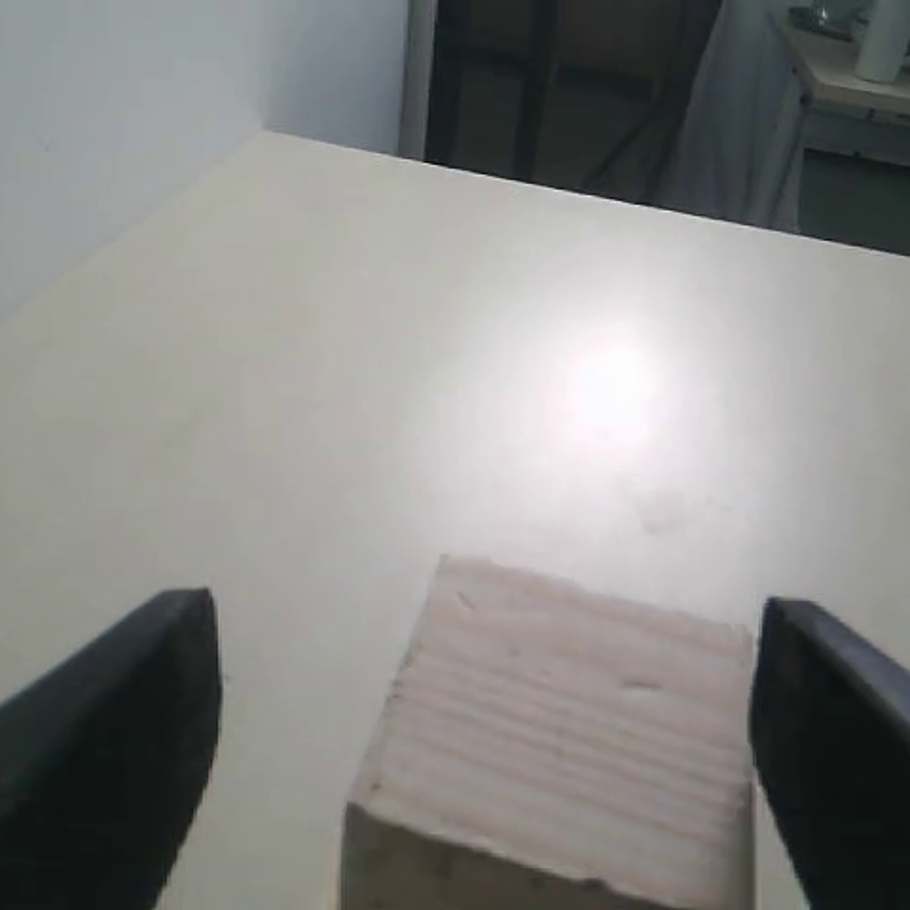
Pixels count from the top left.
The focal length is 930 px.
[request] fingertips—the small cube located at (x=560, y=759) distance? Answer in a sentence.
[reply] The gap from the gripper tips to the small cube located at (x=560, y=759) is around 1.4 cm.
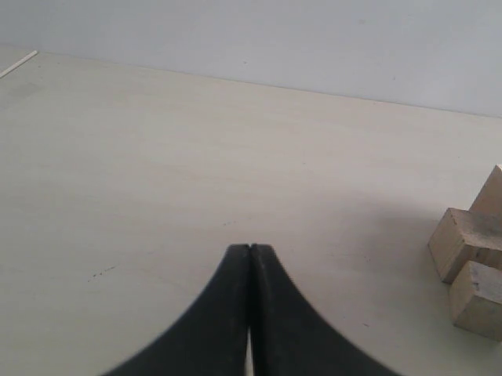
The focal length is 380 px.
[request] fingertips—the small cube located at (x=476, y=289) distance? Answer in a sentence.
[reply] The gap from the gripper tips to the small cube located at (x=476, y=289) is around 25.6 cm.
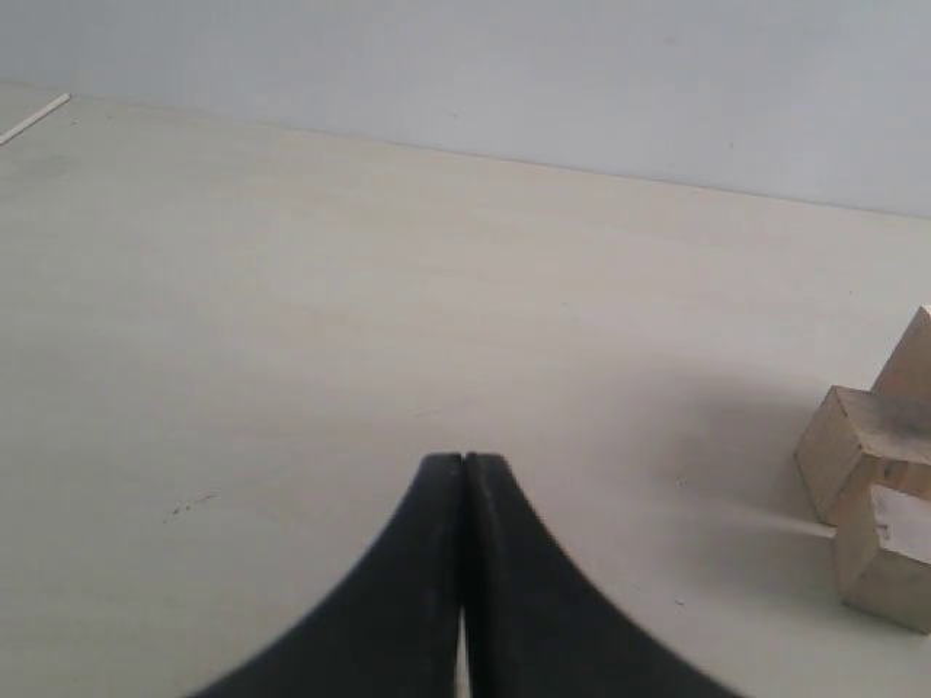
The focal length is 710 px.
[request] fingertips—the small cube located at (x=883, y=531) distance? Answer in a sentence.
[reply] The gap from the gripper tips to the small cube located at (x=883, y=531) is around 25.9 cm.
